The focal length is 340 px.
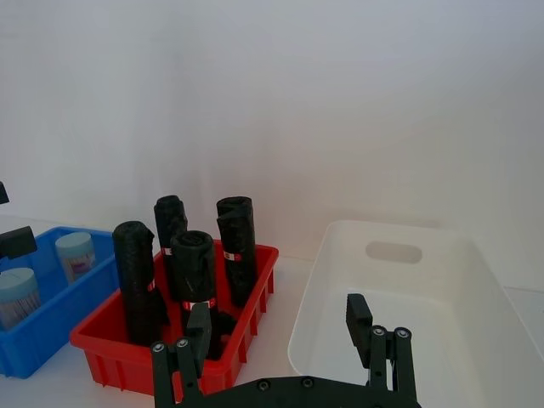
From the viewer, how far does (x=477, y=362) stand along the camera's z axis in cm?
36.8

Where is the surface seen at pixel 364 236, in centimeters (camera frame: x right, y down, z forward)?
(14.0, 4.8, 50.0)

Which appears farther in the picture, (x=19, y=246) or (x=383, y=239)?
(x=383, y=239)

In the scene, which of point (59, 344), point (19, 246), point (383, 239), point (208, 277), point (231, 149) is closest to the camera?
point (19, 246)

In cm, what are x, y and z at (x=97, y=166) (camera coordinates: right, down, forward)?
(-34.9, -7.7, 67.0)

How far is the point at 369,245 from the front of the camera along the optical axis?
499 mm

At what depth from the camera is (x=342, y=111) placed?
0.504 meters

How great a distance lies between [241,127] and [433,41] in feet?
0.989

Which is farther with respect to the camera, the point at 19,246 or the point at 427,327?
the point at 427,327

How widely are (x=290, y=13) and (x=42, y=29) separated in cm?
45.0

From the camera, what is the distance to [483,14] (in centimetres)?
41.2

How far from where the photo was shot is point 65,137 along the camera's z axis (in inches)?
26.19

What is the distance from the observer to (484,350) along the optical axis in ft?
1.173

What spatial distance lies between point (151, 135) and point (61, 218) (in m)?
0.333

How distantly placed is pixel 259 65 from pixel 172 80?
15.7cm

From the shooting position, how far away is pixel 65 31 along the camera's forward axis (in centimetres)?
57.8

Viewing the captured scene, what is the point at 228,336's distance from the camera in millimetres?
402

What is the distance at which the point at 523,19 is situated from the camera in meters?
0.403

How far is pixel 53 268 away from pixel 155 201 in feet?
0.682

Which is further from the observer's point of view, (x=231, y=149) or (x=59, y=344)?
(x=231, y=149)

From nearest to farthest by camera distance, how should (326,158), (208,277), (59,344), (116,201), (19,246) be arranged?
(19,246), (208,277), (59,344), (326,158), (116,201)

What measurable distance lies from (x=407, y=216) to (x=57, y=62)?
26.52 inches

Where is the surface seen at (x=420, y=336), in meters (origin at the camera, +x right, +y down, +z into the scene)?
(0.192, 0.170, 0.427)
